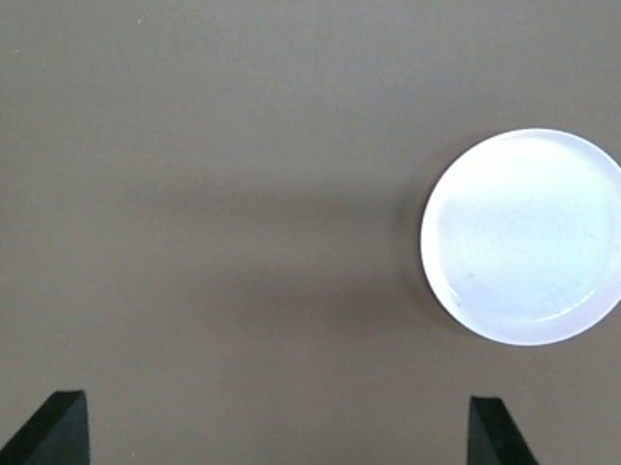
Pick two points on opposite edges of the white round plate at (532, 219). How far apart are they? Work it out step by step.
Physical size ~ 18.5 cm
Opposite edges: (532, 130), (532, 344)
Apparent size = 344 - 130 = 214 px
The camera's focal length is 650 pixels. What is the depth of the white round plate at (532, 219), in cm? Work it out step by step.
Distance = focal length * physical size / apparent size = 650 * 18.5 / 214 = 56.2 cm
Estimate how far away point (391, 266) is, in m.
0.564
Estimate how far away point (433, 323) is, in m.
0.569
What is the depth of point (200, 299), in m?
0.571
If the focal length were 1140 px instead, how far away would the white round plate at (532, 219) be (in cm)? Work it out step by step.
Distance = focal length * physical size / apparent size = 1140 * 18.5 / 214 = 98.6 cm
